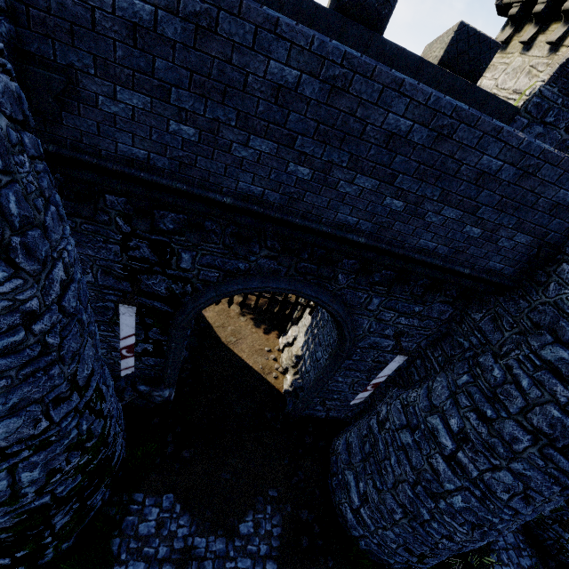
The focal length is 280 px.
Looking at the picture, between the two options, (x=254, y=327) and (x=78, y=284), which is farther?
(x=254, y=327)

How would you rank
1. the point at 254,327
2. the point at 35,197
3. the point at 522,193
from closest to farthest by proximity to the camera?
the point at 35,197 → the point at 522,193 → the point at 254,327

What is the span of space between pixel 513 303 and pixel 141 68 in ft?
28.4

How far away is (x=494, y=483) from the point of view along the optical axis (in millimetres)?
6199

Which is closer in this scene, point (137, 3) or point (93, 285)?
point (137, 3)

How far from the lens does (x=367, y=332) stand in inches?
331

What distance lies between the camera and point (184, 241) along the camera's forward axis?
19.2ft

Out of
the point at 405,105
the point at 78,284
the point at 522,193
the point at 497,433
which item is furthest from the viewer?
the point at 497,433

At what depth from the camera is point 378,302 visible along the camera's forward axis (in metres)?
7.63

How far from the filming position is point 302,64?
12.6ft

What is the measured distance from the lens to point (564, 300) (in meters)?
5.88

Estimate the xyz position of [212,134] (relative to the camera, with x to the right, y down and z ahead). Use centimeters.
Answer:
(-110, -228, 433)

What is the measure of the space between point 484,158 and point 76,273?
6.97m

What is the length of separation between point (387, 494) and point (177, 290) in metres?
8.21

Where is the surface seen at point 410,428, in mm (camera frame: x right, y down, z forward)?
(3544, 4070, 8016)

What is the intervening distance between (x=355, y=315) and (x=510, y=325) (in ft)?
11.9

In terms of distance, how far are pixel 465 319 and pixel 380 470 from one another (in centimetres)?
520

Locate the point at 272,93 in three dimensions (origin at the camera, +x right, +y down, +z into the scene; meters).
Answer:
(-0.17, -2.70, 4.04)

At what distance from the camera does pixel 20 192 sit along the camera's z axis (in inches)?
113

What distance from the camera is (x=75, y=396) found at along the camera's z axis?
4.77 metres

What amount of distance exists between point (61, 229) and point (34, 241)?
0.75 m

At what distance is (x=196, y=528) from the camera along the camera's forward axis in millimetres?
8086
